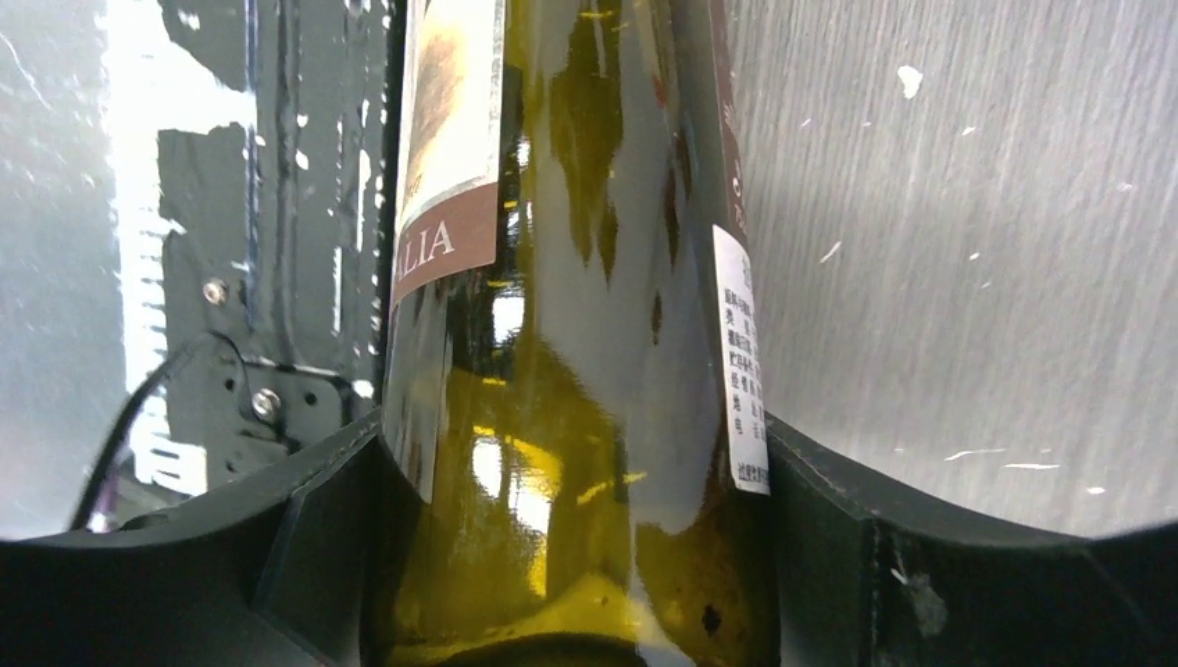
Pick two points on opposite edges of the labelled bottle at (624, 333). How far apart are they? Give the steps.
Physical size ≈ 6.6 cm
Edge pixels: (391, 333), (755, 333)
Size in the image = 755 - 391 = 364 px
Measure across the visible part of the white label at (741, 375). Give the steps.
Physical size ≈ 4.6 cm
Edge pixels: (731, 235), (751, 491)
Size in the image = √((751 - 731)² + (491 - 235)²) = 257 px
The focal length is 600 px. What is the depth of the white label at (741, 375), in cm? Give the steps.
Distance = focal length · physical size / size in the image = 600 · 4.6 / 257 = 10.7 cm
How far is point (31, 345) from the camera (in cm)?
29.6
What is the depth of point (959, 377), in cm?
22.9
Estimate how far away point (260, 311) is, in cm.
27.0
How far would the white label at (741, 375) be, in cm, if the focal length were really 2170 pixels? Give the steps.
Distance = focal length · physical size / size in the image = 2170 · 4.6 / 257 = 38.8 cm
